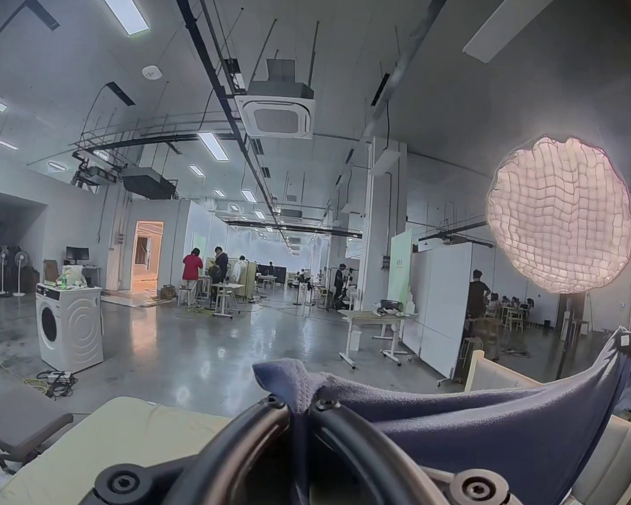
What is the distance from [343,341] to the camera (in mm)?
4376

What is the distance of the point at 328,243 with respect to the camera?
303.52 inches

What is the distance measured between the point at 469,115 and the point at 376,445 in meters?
6.41

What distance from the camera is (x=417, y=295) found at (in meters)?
4.07

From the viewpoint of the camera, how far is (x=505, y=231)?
108.9cm

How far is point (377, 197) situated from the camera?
21.223 feet

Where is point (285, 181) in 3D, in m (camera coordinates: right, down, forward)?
(-0.990, -2.430, 8.176)

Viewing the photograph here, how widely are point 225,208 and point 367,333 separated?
5594mm

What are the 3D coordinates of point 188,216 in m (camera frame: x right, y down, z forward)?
(-3.713, -1.148, 6.691)

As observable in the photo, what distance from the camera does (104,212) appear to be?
5609 mm

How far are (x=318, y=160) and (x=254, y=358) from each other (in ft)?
20.56

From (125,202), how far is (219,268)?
12.815 ft

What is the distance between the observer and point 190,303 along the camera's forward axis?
5.80 metres

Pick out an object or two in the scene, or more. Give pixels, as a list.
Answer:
- bed (40,478)

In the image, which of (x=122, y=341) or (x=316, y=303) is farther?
(x=316, y=303)

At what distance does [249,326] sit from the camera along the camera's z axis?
482.0 centimetres

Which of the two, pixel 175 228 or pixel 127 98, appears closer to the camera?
pixel 127 98

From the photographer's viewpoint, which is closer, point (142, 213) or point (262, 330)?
point (262, 330)
